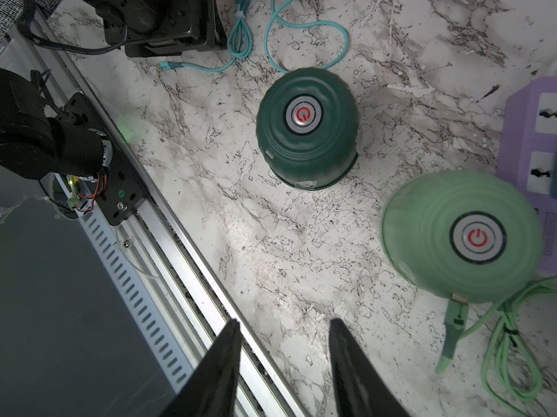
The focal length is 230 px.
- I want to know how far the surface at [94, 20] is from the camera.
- ~378 millimeters
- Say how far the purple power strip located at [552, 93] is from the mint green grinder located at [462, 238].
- ~180 millimeters
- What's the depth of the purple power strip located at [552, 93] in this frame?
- ~195 millimeters
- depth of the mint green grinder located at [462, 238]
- ~138 millimeters
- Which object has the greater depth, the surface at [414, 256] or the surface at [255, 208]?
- the surface at [255, 208]
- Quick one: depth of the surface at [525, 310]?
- ~220 millimeters
